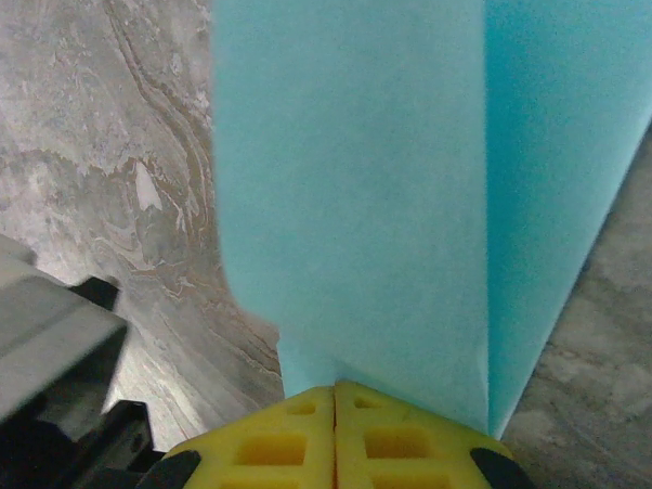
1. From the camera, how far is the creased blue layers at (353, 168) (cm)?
The depth is 7.5 centimetres.
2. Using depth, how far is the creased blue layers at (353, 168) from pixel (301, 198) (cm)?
About 1.6 centimetres apart.
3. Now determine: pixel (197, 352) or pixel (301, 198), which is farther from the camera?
It's pixel (197, 352).
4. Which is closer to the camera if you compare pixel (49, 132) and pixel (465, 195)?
The nearer one is pixel (465, 195).
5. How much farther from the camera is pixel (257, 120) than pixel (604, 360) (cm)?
4.1 centimetres, approximately.
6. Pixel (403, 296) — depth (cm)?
Close to 7.4 centimetres.
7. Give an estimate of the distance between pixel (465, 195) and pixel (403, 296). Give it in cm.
Just about 2.2 centimetres.
